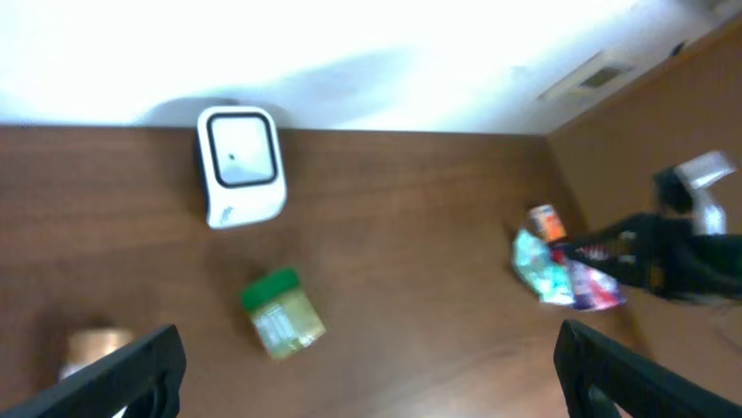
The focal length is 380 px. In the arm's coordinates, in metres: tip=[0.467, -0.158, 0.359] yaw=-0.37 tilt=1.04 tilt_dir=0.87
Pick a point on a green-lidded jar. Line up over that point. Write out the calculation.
Green-lidded jar: pixel (284, 318)
Going straight down, the gripper lands at: (191, 392)
Gap right in the image ~ 0.068 m
Gap up in the image ~ 0.069 m
Image right, in the arm's axes = (cos(yaw), sin(yaw)) = (cos(-0.37), sin(-0.37)) = (0.932, -0.362)
Image up, in the arm's axes = (-sin(yaw), cos(yaw)) = (0.362, 0.932)
Move = gap right * image right + gap up * image up = 0.068 * (0.932, -0.362) + 0.069 * (0.362, 0.932) = (0.088, 0.040) m
New position = tip + move = (0.467, -0.158) + (0.088, 0.040) = (0.555, -0.118) m
Length of the move = sqrt(0.088**2 + 0.040**2) = 0.097 m
Lined up before moving (within 0.02 m)? 0.097 >= 0.02, so no
